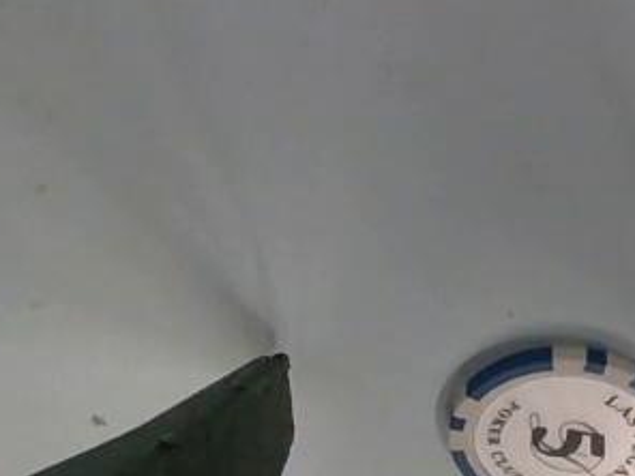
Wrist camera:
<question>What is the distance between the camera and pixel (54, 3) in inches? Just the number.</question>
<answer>5.0</answer>
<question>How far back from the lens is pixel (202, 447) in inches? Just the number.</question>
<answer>4.5</answer>
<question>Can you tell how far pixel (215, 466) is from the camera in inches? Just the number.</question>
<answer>4.7</answer>
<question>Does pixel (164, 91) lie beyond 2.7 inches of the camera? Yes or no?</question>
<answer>Yes.</answer>
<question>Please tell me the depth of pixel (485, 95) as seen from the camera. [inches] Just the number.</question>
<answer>4.7</answer>
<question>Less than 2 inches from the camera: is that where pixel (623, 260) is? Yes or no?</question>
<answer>No.</answer>
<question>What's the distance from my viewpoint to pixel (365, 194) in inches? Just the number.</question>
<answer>5.3</answer>
